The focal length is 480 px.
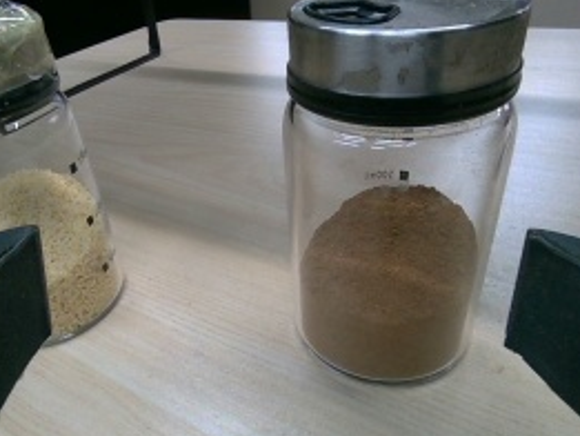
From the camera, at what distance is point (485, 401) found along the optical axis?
0.501ft

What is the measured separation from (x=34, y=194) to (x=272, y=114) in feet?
0.729

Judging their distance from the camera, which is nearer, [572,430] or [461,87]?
[461,87]

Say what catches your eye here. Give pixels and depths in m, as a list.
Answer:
- metal shaker lid [412, 54]: 0.100 m

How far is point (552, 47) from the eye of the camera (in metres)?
0.432

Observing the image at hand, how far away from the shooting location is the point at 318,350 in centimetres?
16.4

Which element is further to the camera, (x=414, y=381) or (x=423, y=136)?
(x=414, y=381)

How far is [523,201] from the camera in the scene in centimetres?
24.0

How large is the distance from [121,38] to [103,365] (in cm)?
52.3

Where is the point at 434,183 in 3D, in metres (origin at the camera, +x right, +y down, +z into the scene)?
(0.033, -0.008, 0.117)

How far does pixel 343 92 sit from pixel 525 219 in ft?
0.506

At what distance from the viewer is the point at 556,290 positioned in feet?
0.257

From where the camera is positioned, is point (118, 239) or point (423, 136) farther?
point (118, 239)

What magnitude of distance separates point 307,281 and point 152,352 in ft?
0.214

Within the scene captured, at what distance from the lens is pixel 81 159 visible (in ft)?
0.541

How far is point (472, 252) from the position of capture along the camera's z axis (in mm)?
135

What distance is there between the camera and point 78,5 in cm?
104.5

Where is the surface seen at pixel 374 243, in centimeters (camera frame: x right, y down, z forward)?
(2.1, 0.6, 12.7)
